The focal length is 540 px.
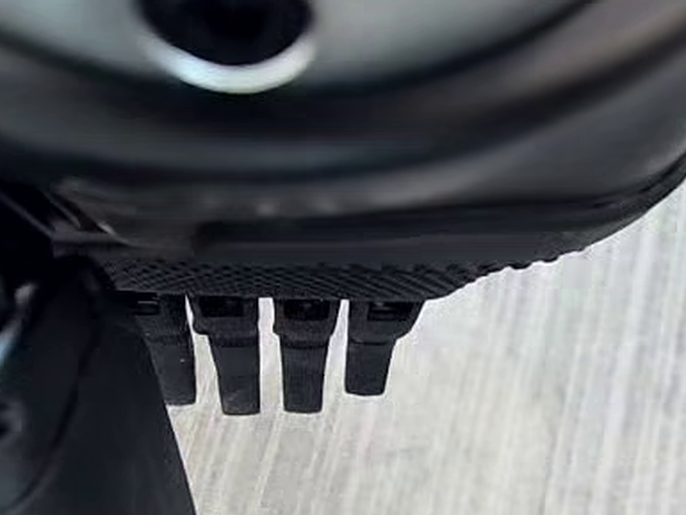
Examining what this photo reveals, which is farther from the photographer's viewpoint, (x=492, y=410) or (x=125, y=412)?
(x=492, y=410)

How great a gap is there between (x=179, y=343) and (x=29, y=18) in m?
0.097

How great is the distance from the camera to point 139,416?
0.206ft

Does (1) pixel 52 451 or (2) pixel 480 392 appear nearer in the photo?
(1) pixel 52 451

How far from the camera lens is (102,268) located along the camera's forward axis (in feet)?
0.219

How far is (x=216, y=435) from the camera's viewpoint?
58.1cm

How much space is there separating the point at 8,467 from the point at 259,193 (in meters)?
0.036

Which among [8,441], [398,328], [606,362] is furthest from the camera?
[606,362]

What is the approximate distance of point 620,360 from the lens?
559 millimetres

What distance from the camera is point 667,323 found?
0.562 m

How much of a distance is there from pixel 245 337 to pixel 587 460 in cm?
51.9

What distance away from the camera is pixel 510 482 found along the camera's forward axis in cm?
54.1

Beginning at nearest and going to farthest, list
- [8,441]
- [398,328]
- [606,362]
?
[8,441], [398,328], [606,362]

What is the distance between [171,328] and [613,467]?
54.4cm

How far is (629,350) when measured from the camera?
1.838 ft

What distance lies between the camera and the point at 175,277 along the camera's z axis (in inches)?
2.93

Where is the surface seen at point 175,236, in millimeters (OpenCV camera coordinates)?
(-20, -2, 62)

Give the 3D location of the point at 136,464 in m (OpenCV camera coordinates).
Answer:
(-0.025, 0.025, 0.060)

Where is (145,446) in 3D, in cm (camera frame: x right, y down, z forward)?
(-2.5, 2.3, 6.2)

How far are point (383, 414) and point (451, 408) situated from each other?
7.4 centimetres

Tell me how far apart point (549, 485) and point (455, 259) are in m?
0.551

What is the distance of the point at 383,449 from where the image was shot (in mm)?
575

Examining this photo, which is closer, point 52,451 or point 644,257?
point 52,451
